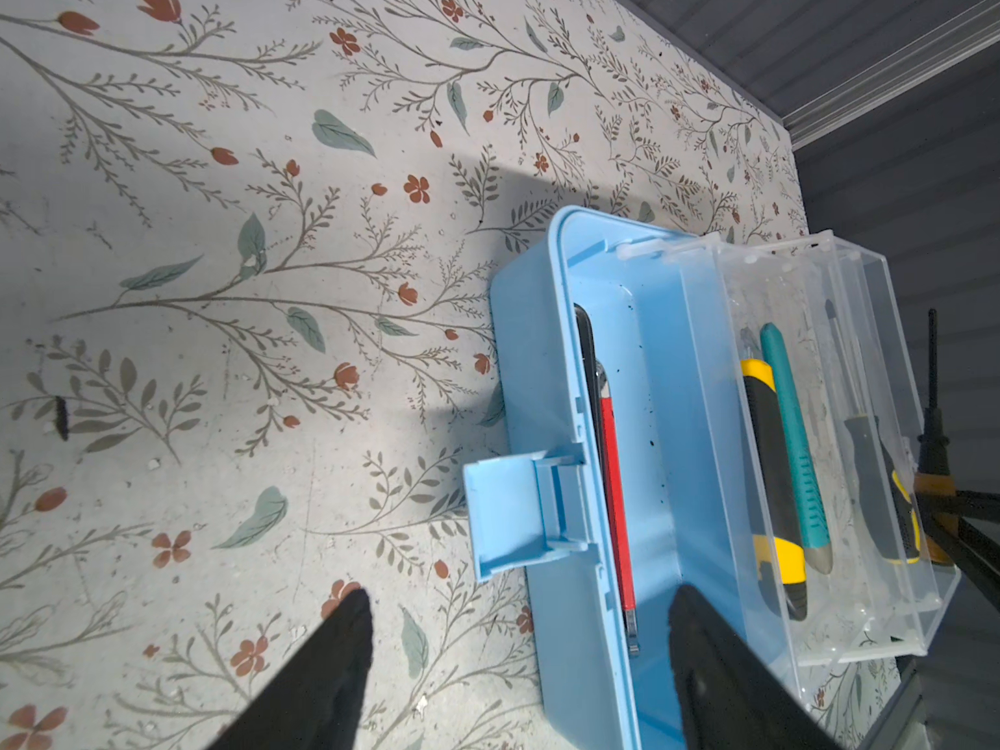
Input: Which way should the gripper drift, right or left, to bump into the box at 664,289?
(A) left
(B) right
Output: (B)
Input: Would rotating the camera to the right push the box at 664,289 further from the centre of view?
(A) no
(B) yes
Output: (A)
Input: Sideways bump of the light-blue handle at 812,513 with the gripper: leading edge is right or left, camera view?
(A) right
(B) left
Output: (A)
